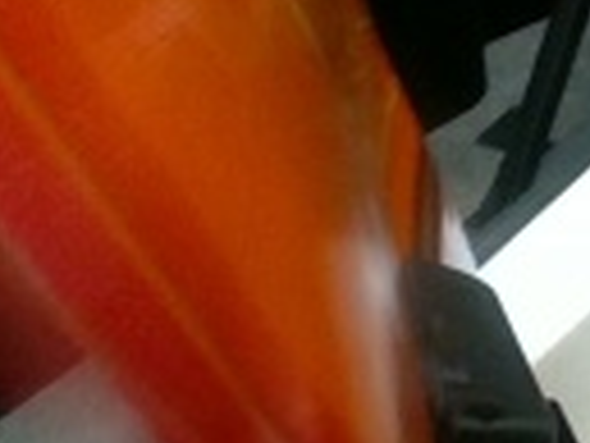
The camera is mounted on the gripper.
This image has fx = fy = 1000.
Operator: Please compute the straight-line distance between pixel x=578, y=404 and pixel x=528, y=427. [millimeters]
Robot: ~210 millimeters
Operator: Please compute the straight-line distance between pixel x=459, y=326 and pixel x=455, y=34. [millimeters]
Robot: ~1296 millimeters
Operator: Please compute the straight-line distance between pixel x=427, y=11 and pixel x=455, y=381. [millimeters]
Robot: ~1256 millimeters
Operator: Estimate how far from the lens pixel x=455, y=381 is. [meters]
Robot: ~0.083 meters
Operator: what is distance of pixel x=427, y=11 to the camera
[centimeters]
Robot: ~129.7 centimeters
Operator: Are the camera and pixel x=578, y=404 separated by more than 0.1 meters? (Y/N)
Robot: Y
